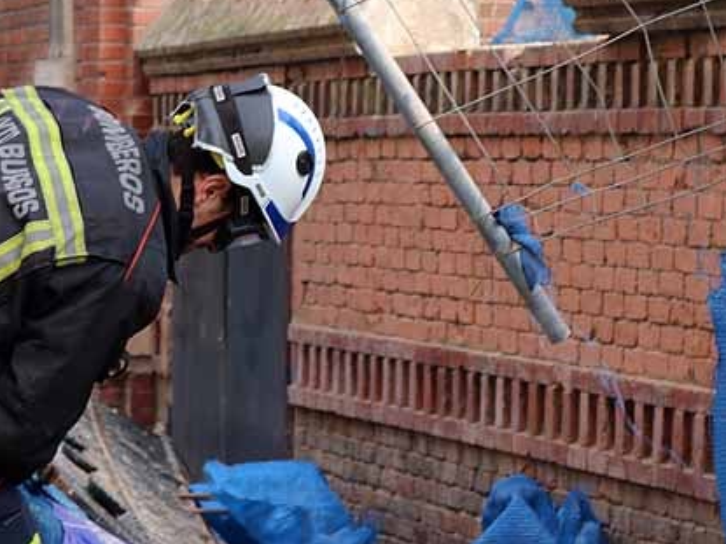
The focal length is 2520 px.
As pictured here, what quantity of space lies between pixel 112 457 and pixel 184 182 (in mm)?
3705

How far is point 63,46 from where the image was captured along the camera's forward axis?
456 inches

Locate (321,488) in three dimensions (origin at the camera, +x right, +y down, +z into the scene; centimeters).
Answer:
(-15, 78, 908)

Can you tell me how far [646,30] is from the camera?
7.05m

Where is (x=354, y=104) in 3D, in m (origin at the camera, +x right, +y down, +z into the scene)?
(-0.03, -0.61, 9.13)

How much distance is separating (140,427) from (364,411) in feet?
4.51

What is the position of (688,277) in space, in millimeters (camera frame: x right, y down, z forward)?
(893, 15, 6933)

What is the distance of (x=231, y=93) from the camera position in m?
5.22

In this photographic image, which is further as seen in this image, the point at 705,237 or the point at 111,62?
the point at 111,62

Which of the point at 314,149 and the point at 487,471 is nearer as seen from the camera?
the point at 314,149

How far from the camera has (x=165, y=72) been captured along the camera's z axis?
10884 millimetres

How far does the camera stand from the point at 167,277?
5.09 meters

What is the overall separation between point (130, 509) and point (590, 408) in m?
1.51

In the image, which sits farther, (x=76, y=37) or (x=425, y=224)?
(x=76, y=37)

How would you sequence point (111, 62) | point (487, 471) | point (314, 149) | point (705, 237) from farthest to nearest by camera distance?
point (111, 62) → point (487, 471) → point (705, 237) → point (314, 149)

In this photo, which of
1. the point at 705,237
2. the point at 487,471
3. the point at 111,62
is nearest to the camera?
the point at 705,237

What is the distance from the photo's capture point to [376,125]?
8887 millimetres

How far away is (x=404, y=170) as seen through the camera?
8721 mm

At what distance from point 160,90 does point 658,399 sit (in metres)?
4.51

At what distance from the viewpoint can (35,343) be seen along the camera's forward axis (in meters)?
5.01

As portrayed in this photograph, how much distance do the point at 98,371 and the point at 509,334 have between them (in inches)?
121

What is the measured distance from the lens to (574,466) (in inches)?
294

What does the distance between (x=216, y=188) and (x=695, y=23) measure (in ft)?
6.75
